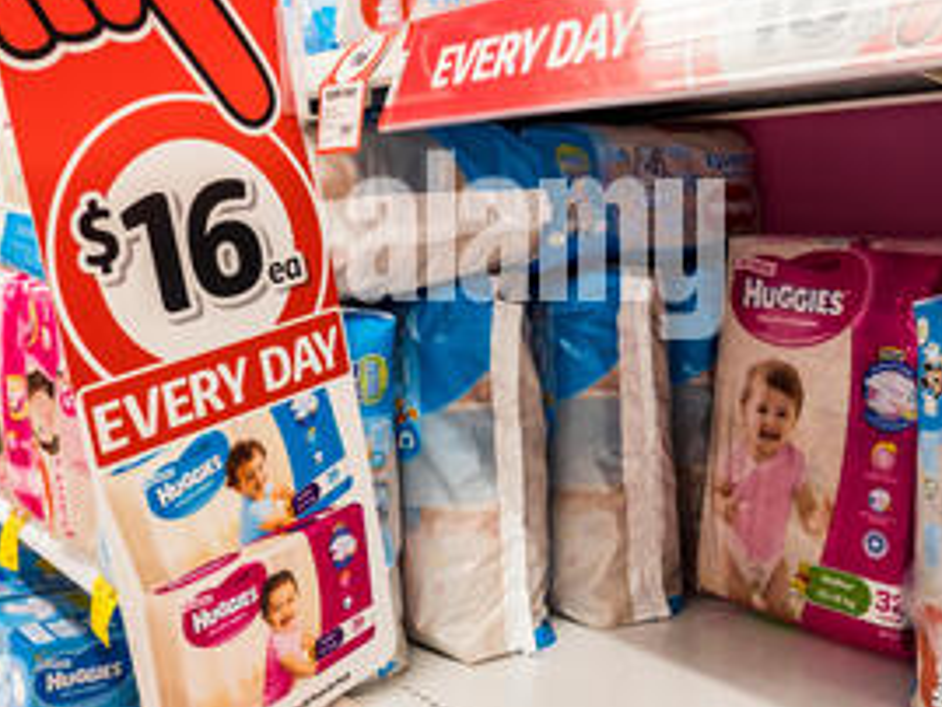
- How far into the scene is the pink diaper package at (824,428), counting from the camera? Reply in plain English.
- 1.25 meters from the camera.
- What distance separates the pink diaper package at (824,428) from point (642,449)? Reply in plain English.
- Best guess: 0.19 meters.
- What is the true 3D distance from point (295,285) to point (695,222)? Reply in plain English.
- It comes to 0.54 meters.
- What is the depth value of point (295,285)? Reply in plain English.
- Close to 1.12 meters.
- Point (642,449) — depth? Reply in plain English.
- 1.31 meters, roughly.
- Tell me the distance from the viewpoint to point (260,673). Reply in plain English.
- 1.09 meters.
